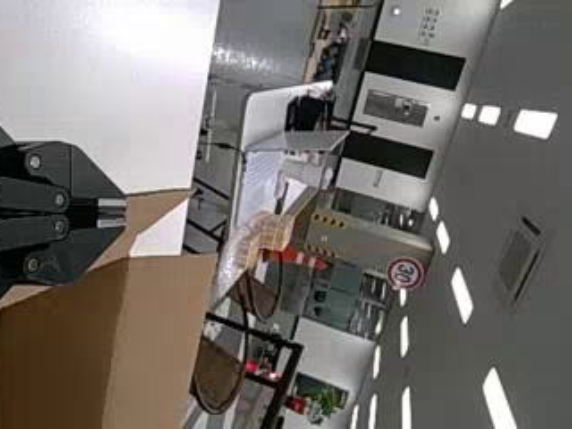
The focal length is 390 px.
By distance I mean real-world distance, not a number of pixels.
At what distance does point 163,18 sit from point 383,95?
10.622 metres

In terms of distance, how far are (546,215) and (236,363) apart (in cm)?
338.0

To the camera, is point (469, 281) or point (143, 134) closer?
point (143, 134)

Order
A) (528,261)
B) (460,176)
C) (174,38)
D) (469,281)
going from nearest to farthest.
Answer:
1. (174,38)
2. (528,261)
3. (469,281)
4. (460,176)

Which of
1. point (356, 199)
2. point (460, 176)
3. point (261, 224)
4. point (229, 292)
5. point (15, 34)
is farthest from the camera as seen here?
point (356, 199)

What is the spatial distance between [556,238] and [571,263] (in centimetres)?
37.9

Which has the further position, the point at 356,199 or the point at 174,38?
the point at 356,199

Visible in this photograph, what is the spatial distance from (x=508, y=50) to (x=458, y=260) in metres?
4.011

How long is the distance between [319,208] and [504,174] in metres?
4.515

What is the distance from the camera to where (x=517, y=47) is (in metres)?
6.480

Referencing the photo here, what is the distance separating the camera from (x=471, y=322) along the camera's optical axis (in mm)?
4758

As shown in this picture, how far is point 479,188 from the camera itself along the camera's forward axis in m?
6.178

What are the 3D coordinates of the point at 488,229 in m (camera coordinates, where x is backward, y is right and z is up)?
(-5.153, 2.693, -0.202)

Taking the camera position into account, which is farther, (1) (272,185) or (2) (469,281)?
(2) (469,281)

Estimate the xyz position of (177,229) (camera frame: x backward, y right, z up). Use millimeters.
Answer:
(-570, -160, -22)

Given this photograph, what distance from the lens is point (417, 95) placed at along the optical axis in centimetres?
998.5

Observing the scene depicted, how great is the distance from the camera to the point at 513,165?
16.457 ft

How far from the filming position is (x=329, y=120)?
62.36 inches

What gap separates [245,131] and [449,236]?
6.888 metres

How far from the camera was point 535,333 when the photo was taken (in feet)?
10.691

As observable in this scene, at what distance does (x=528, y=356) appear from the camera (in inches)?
128.95

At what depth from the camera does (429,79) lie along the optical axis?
980.1 cm

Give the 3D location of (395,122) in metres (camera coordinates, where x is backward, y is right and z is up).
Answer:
(-10.318, 2.921, 2.457)
